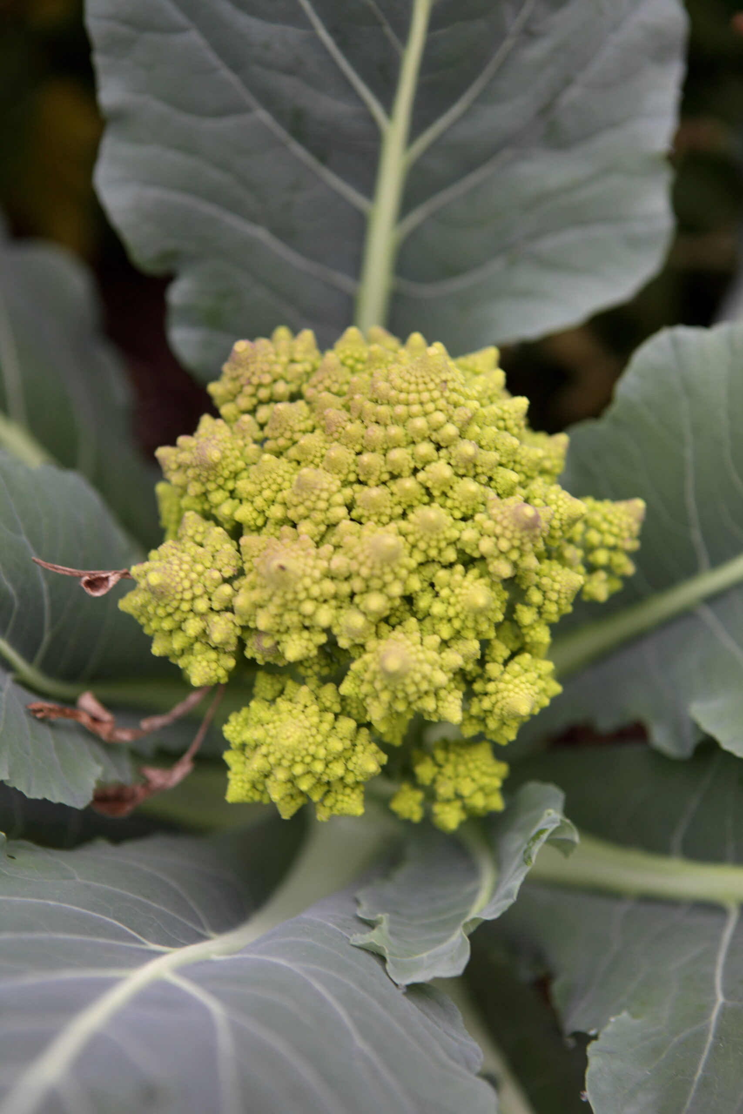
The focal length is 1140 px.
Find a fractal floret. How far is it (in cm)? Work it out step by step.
Location: (371, 569)
Edges: (344, 333), (411, 819)
Size in pixels = sqrt((411 - 344)^2 + (819 - 333)^2) = 491 px
Real size ≈ 13.0 cm
Depth = focal length * real size / size in pixels = 1140 * 13.0 / 491 = 30.2 cm
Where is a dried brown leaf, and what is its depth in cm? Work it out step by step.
Location: (89, 576)
Edges: (31, 559), (130, 579)
Size in pixels = sqrt((130 - 31)^2 + (579 - 559)^2) = 101 px
Real size ≈ 2.7 cm
Depth = focal length * real size / size in pixels = 1140 * 2.7 / 101 = 30.5 cm
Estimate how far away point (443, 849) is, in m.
0.364
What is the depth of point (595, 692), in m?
0.383
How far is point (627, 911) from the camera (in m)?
0.360
